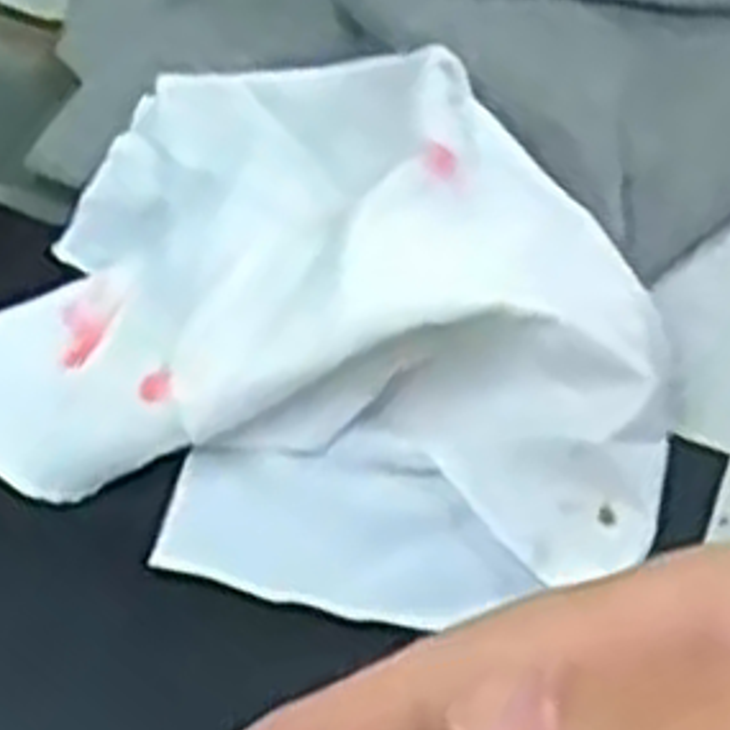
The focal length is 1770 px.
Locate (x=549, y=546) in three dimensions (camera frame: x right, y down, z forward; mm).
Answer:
(33, 32, 316)

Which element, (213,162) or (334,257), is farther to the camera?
(213,162)

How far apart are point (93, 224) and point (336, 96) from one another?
55 mm

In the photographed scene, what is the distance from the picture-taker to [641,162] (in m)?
0.370

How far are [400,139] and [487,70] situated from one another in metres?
0.043

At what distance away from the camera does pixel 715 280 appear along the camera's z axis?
0.368 m

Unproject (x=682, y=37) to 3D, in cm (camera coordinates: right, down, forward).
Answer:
(7.1, -7.3, 39.8)

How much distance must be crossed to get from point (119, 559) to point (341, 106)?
0.103 meters

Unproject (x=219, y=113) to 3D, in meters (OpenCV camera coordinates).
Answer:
(-0.030, -0.051, 0.363)

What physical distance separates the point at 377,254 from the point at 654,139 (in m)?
0.087

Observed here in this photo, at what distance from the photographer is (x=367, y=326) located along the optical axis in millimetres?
309

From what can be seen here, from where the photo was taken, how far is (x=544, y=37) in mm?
378

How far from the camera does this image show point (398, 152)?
0.329 m

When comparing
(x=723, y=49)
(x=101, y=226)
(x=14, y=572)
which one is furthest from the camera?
(x=723, y=49)

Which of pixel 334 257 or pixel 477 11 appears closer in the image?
pixel 334 257

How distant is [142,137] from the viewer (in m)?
0.362

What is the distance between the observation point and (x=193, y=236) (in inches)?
13.34

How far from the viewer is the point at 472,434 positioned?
12.70 inches

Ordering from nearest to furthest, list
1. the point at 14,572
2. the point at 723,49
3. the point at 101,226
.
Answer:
the point at 14,572 → the point at 101,226 → the point at 723,49

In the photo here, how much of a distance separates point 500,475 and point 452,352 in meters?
0.024

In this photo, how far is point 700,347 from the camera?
358mm
